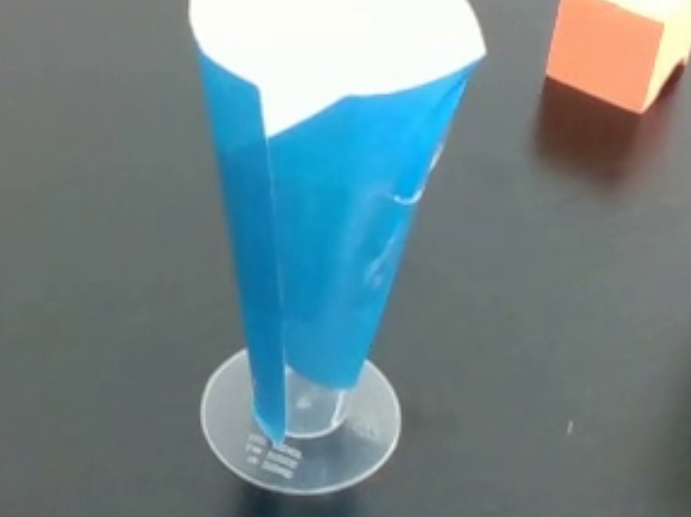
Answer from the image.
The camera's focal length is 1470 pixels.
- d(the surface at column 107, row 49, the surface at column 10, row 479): 19 cm
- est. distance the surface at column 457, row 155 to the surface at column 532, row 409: 11 cm
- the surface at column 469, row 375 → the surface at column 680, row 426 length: 6 cm
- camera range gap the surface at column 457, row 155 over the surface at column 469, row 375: 7 cm
